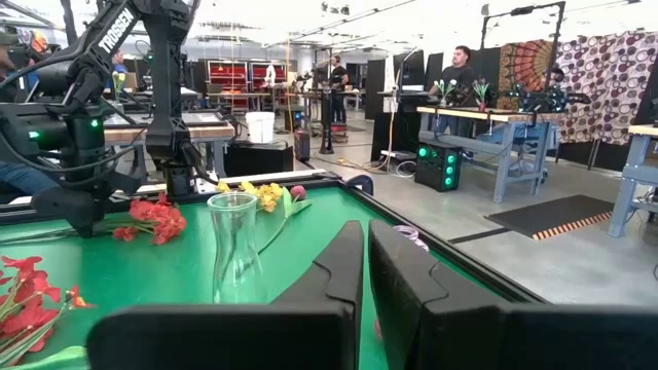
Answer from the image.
How far is the surface at x=485, y=95 from where the picture was taken?
Answer:
about 335.8 centimeters
What's the camera depth reading for the surface at x=286, y=298?
Answer:
about 6.0 centimeters
Which of the two, the surface at x=99, y=14 or the surface at x=418, y=164, is further from the camera?
Answer:
the surface at x=418, y=164
Given the surface at x=432, y=71 and the surface at x=434, y=292, return the one farther from the camera.
Answer:
the surface at x=432, y=71
